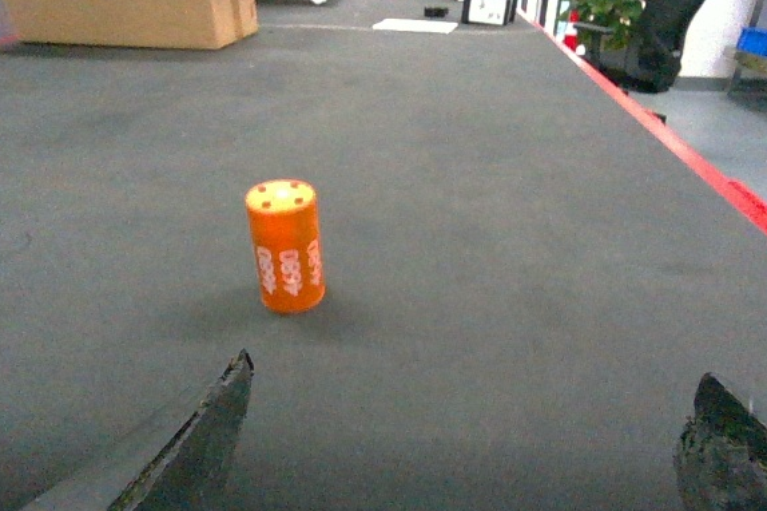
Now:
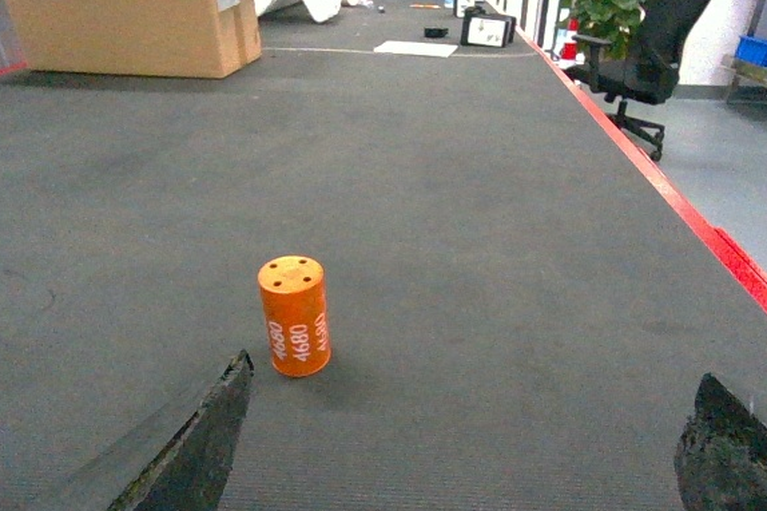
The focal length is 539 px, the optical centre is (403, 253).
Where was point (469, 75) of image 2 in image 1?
[470, 49]
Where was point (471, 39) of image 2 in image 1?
[471, 17]
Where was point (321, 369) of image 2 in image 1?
[314, 306]
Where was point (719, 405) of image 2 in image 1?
on the gripper
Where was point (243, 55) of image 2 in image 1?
[239, 27]
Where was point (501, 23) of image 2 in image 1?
[502, 1]
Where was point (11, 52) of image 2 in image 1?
[0, 23]
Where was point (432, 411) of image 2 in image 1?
[435, 345]
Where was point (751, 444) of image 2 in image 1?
on the gripper
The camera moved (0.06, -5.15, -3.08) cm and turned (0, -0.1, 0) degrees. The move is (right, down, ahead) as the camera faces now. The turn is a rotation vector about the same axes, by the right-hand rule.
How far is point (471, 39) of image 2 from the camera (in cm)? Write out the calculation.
In image 1: (471, 17)
Lens distortion: small
With the camera's turn undone = (471, 17) rotated by (0, 0.1, 0) degrees = (472, 17)
Disparity in y = 17 − 39 = -22 px
Pixels from centre = 17 − 253 = -236 px
Depth = (focal length × move down − pixels from centre × move ahead) / disparity = (539 × (-5.15) − (-236) × (-3.08)) / (-22) = (-2775.85 − 726.88) / (-22) = -3502.73 / (-22) = 159.2 cm
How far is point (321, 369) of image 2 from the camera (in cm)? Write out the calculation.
In image 1: (314, 306)
Lens distortion: small
With the camera's turn undone = (314, 306) rotated by (0, 0.1, 0) degrees = (315, 306)
Disparity in y = 306 − 369 = -63 px
Pixels from centre = 306 − 253 = 53 px
Depth = (focal length × move down − pixels from centre × move ahead) / disparity = (539 × (-5.15) − 53 × (-3.08)) / (-63) = (-2775.85 − (-163.24)) / (-63) = -2612.61 / (-63) = 41.5 cm
